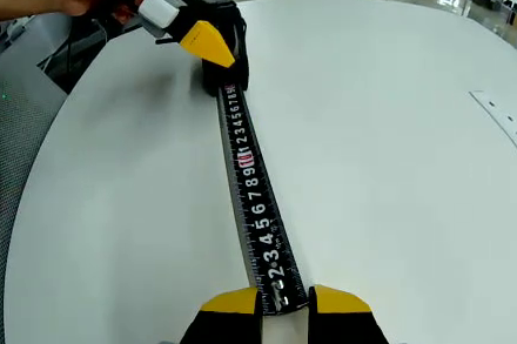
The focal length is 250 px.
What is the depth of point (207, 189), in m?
0.171
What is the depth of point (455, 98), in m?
0.243
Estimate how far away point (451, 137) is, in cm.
20.0
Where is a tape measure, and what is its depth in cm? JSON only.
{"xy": [273, 267], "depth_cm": 11.4}
